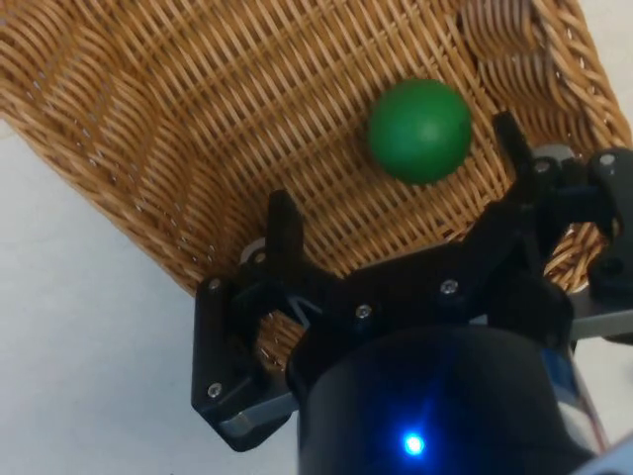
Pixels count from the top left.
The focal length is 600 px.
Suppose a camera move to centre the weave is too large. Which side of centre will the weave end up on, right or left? right
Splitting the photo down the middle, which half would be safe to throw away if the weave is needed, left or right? right
